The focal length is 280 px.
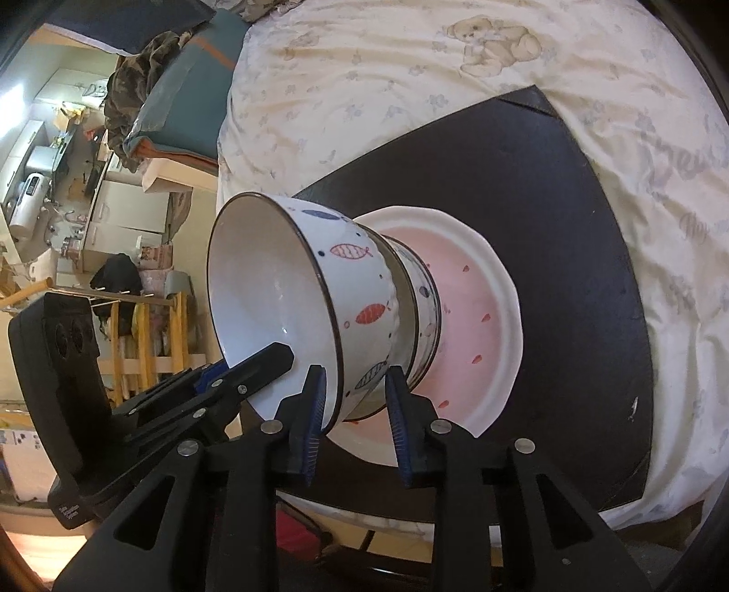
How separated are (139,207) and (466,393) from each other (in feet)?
9.164

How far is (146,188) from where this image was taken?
736mm

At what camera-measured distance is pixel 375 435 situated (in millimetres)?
211

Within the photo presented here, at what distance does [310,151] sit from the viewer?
0.342m

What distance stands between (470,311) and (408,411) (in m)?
0.124

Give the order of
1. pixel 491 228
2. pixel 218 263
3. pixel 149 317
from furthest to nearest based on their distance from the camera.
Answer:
pixel 149 317, pixel 491 228, pixel 218 263

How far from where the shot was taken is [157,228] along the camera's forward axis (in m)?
2.045

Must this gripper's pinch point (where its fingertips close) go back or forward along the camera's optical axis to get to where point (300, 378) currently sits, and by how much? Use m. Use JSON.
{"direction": "forward", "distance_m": 0.027}

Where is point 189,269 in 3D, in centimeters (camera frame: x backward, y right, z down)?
(-169.2, -113.2, -22.8)

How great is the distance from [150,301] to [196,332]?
37.3 cm

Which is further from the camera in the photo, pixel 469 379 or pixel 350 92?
pixel 350 92

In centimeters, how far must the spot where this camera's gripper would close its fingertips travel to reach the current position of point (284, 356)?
5.1

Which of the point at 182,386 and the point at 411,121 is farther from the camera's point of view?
the point at 411,121

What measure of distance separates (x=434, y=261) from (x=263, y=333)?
0.134 metres

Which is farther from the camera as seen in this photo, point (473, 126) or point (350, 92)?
point (350, 92)

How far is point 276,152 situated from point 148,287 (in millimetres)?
1995

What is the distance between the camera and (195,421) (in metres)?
0.095

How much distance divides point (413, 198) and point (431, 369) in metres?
0.155

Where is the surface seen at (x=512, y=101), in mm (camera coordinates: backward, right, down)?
(-187, 154, -196)

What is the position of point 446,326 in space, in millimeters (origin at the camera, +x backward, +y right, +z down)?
(-203, 69, 18)

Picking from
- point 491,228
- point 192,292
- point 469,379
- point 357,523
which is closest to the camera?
point 469,379

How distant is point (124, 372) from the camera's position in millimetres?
1265

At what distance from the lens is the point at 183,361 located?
4.219ft

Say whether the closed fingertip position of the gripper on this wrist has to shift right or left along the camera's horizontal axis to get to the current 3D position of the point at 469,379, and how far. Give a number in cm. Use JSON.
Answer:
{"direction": "right", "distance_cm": 8.2}

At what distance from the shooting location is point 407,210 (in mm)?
200

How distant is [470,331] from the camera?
0.188 meters

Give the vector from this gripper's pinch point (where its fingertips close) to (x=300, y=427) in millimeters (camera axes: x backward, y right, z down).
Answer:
(50, -18, 2)
